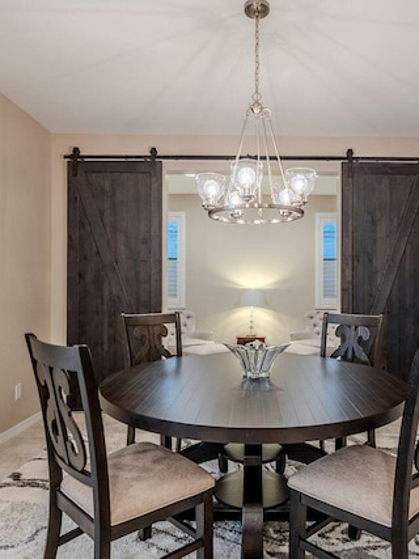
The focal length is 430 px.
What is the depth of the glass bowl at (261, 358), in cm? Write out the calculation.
Edge pixels: (225, 345), (289, 345)
True span ≈ 30.2 cm
Span in pixels = 289 - 225 = 64 px
Distance = focal length * true span / span in pixels = 430 * 30.2 / 64 = 202.9 cm
